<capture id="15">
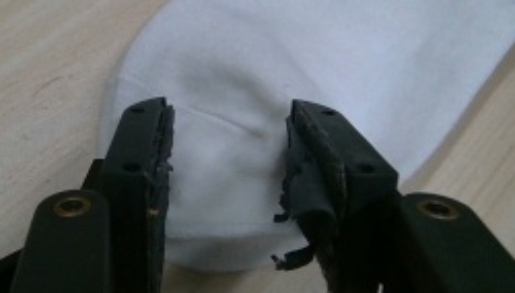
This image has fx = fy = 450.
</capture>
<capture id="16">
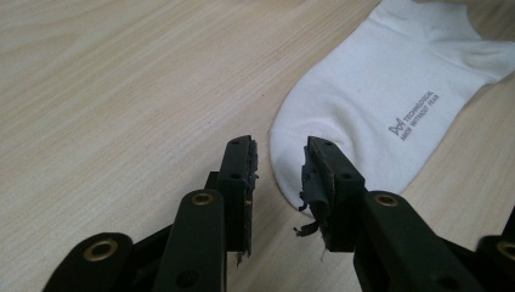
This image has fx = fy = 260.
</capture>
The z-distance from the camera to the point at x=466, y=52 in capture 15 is 14.3 cm.
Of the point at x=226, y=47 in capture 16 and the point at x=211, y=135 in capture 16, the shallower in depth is the point at x=211, y=135 in capture 16.
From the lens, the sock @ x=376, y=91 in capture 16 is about 15.6 cm away.
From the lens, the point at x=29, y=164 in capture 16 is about 12.1 cm away.
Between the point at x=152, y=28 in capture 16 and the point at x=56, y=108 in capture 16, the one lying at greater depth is the point at x=152, y=28 in capture 16.
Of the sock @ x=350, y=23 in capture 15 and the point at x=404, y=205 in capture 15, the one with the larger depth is the sock @ x=350, y=23 in capture 15.
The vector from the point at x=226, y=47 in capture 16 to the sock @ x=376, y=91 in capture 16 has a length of 9.4 cm.
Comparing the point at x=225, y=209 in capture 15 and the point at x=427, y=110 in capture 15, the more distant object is the point at x=427, y=110 in capture 15.
